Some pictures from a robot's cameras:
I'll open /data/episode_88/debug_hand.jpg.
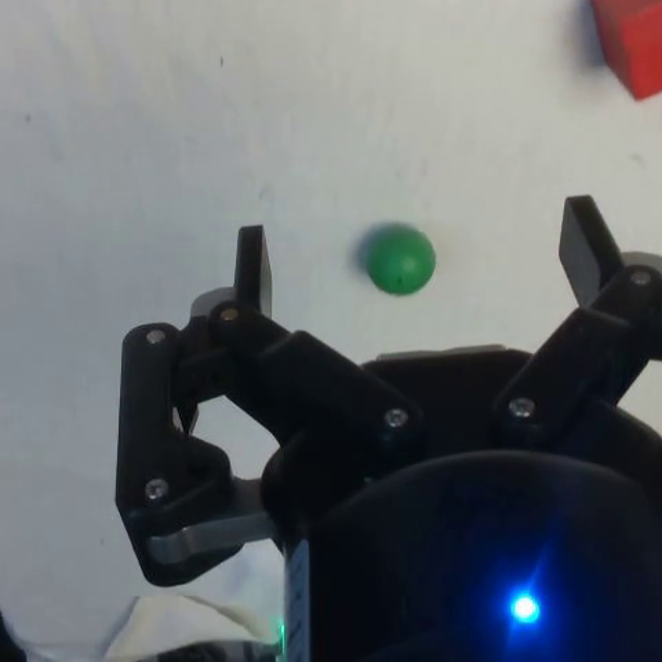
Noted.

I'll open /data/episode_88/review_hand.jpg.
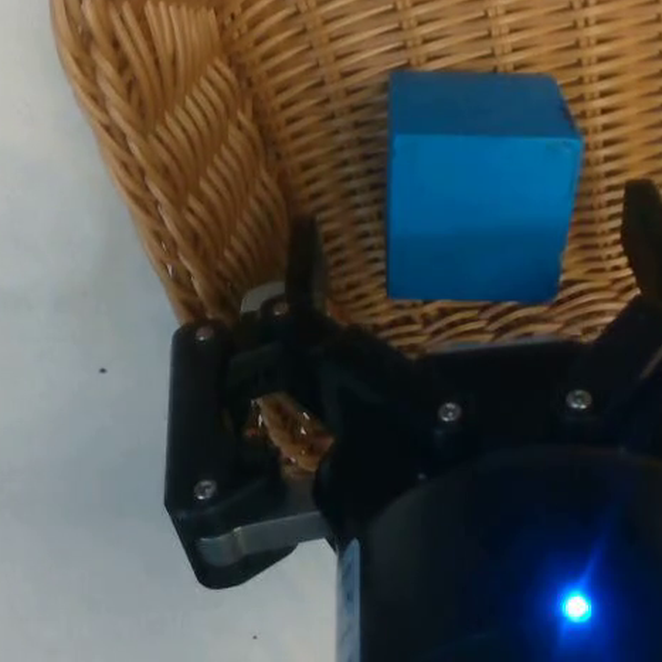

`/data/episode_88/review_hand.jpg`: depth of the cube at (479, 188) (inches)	9
